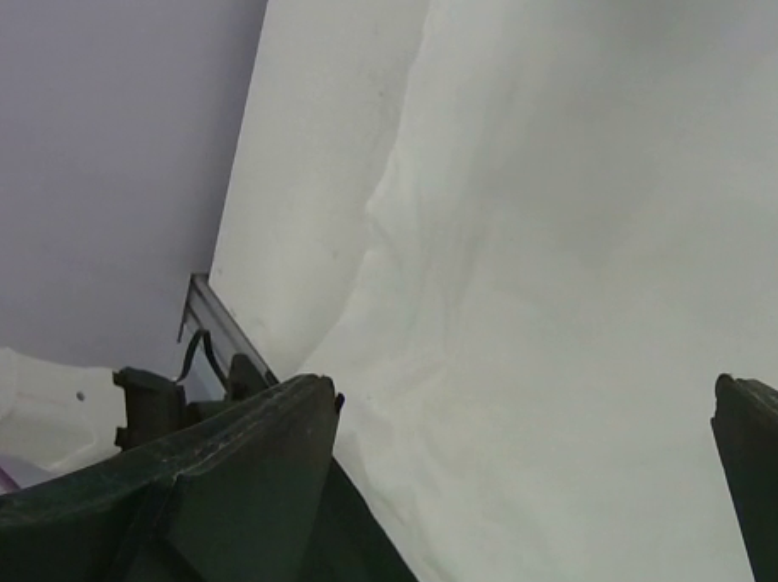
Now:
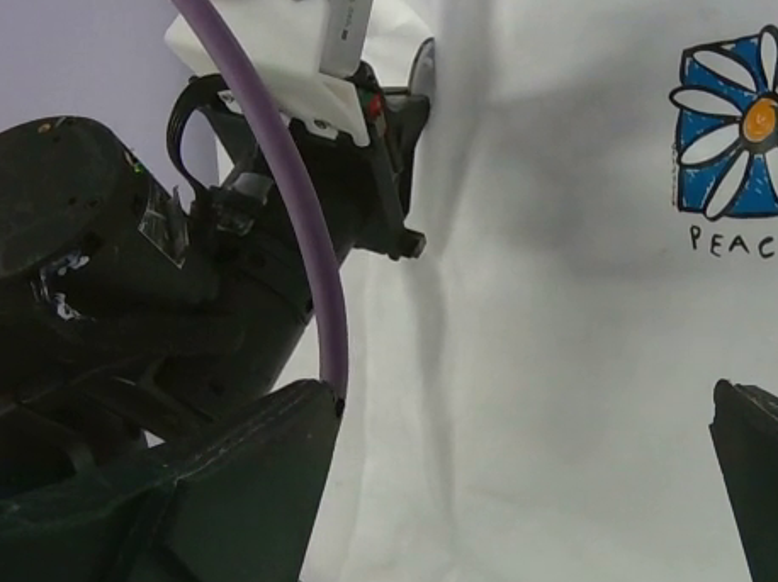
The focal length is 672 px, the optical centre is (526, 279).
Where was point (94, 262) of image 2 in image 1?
moved
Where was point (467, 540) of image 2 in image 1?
[470, 341]
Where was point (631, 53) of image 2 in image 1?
out of view
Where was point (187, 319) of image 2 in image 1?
out of view
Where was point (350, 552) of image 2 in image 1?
[320, 341]
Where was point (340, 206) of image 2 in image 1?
out of view
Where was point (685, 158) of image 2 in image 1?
out of view
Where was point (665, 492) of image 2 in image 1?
[753, 310]
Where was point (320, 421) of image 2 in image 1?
on the gripper
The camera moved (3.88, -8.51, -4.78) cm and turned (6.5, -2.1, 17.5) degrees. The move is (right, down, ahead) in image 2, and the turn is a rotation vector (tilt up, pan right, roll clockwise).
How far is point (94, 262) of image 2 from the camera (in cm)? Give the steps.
In image 1: it moved, so can't triangulate
Depth by eye: about 16.2 cm
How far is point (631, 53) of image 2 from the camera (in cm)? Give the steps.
In image 1: out of view, so can't triangulate
Depth by eye: about 29.8 cm
